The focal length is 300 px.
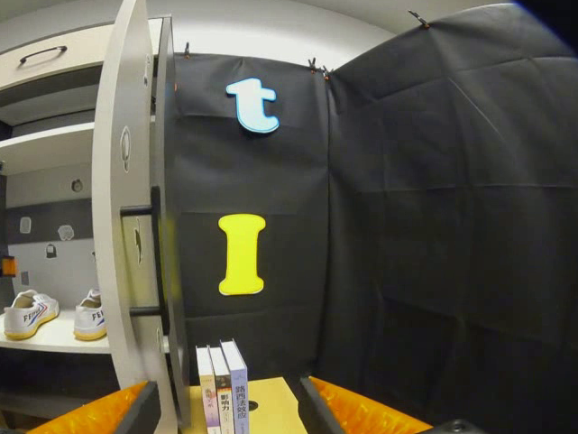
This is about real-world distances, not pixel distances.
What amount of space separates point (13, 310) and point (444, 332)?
1.048 meters

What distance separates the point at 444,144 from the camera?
0.707m

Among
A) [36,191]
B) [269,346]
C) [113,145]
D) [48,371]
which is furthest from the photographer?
[269,346]

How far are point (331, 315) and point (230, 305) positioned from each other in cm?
40.3

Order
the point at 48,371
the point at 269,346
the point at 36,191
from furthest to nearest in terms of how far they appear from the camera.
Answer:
the point at 269,346 > the point at 36,191 > the point at 48,371

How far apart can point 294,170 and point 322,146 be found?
179 millimetres

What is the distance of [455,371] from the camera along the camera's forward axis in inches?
23.32

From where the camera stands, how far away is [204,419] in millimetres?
591

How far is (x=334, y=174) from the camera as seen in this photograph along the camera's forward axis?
114.2cm

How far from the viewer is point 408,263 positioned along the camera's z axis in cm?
81.5

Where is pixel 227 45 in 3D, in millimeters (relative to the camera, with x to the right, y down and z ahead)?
(-211, -875, 1054)

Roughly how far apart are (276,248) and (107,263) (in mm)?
892

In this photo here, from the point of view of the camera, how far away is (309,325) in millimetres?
1109

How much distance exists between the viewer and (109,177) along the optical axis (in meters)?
0.182

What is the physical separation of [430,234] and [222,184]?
0.699 meters

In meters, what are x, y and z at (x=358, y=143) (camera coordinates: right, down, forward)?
(0.265, -0.308, 1.025)

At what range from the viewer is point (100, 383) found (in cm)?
46.6

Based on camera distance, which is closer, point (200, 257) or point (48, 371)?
point (48, 371)

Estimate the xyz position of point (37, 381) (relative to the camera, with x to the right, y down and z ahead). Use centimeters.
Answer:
(-60.6, 45.1, 39.1)

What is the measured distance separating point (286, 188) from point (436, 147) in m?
0.571

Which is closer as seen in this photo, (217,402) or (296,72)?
(217,402)

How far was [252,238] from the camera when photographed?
1.026 metres

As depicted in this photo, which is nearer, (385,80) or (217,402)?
(217,402)
